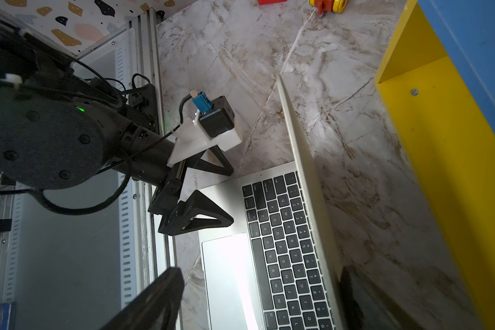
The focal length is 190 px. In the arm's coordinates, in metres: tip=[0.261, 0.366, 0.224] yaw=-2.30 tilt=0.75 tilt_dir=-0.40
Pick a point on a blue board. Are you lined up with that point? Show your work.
Blue board: at (484, 31)
Spot straight below the gripper: (301, 238)
Error right in the picture ≈ 0.153 m
Error up in the picture ≈ 0.153 m
Picture right, in the arm's axes = (cos(yaw), sin(yaw)) = (cos(-2.30), sin(-2.30)) = (-0.666, -0.746)
Picture up, in the arm's axes = (-sin(yaw), cos(yaw)) = (0.746, -0.666)
Move = error right × picture right + error up × picture up = 0.153 × (-0.666, -0.746) + 0.153 × (0.746, -0.666) = (0.012, -0.216) m
Goal = tip + move = (0.261, 0.366) + (0.012, -0.216) = (0.273, 0.150) m
Distance to move = √(0.012² + (-0.216)²) = 0.216 m
Lined up (within 0.02 m)? 0.216 ≥ 0.02, so no
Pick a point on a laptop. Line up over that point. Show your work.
Laptop: at (272, 266)
Spot straight below the gripper: (301, 238)
Error right in the picture ≈ -0.045 m
Error up in the picture ≈ -0.041 m
Picture right, in the arm's axes = (cos(yaw), sin(yaw)) = (cos(-2.30), sin(-2.30)) = (-0.666, -0.746)
Picture up, in the arm's axes = (-sin(yaw), cos(yaw)) = (0.746, -0.666)
Move = error right × picture right + error up × picture up = -0.045 × (-0.666, -0.746) + (-0.041) × (0.746, -0.666) = (-0.001, 0.061) m
Goal = tip + move = (0.261, 0.366) + (-0.001, 0.061) = (0.260, 0.427) m
Distance to move = √((-0.001)² + 0.061²) = 0.061 m
Lined up already (within 0.02 m)? 0.061 ≥ 0.02, so no
